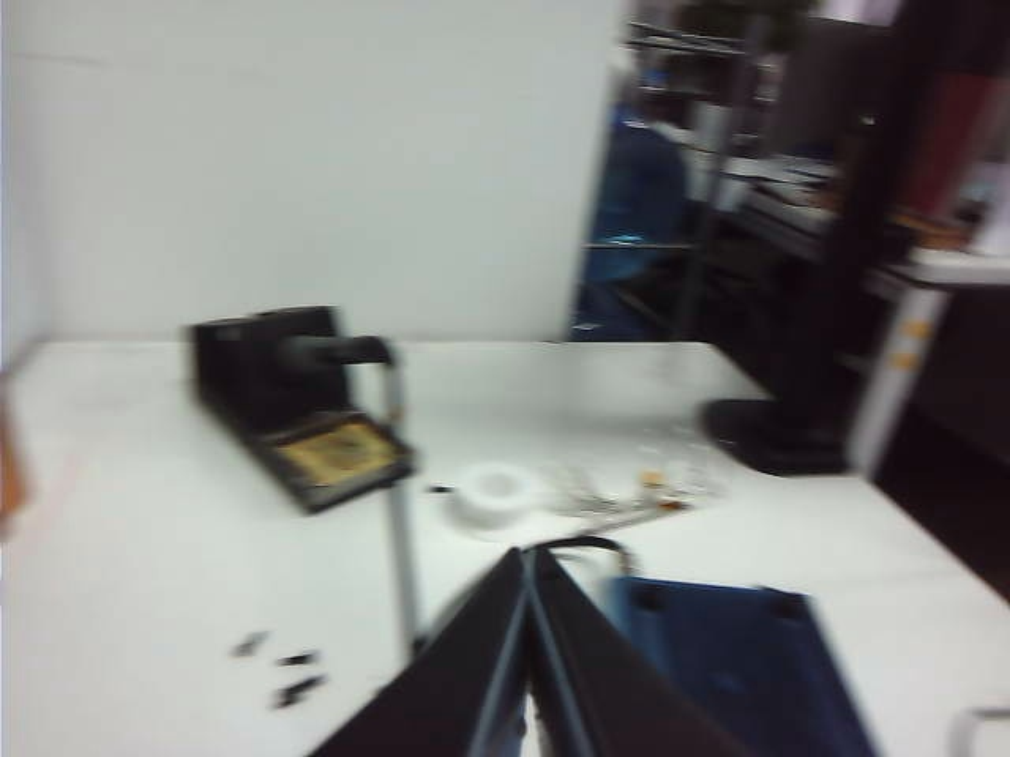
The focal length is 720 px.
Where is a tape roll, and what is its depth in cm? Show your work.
Position in the image: (496, 492)
Edges: (453, 495), (535, 495)
Span in the image = 535 - 453 = 82 px
Physical span ≈ 4.7 cm
Distance from the camera = focal length × physical span / span in the image = 720 × 4.7 / 82 = 41.3 cm
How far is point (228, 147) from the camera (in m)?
0.56
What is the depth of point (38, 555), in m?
0.34
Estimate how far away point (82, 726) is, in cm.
26.9
